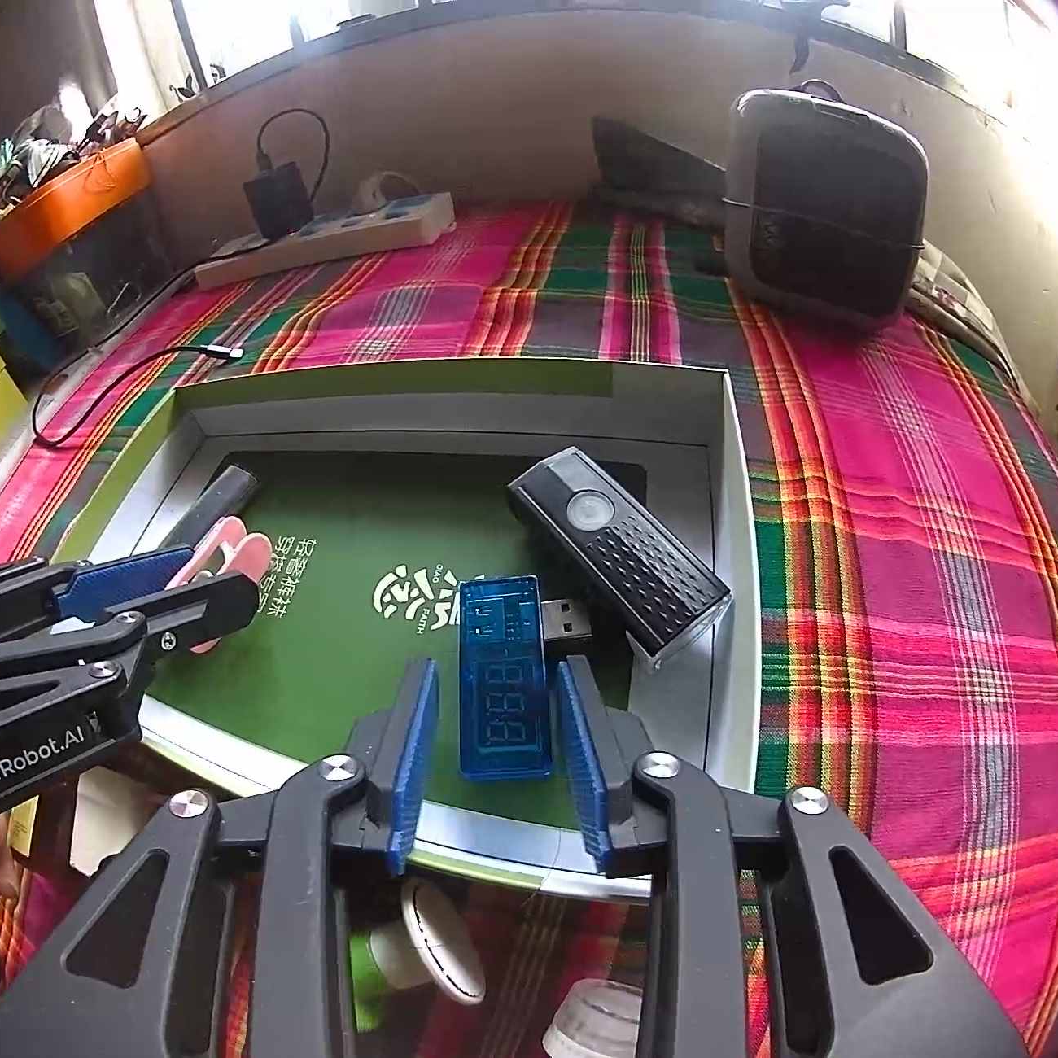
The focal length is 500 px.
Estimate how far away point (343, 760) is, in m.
0.08
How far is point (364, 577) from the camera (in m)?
0.16
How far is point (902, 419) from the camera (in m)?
0.17
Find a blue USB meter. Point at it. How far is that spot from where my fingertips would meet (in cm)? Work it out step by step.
Where the fingertips would meet: at (496, 685), depth ≈ 12.9 cm
Blue USB meter: at (502, 655), depth ≈ 12.2 cm
Forward = object depth - fingertip depth = 12.2 - 12.9 = -0.7 cm
Right of the fingertips ≈ 0.1 cm
Down from the fingertips ≈ -1.0 cm
Straight-line distance = √(forward² + right² + down²) = √((-0.7)² + 0.1² + (-1.0)²) = 1.2 cm
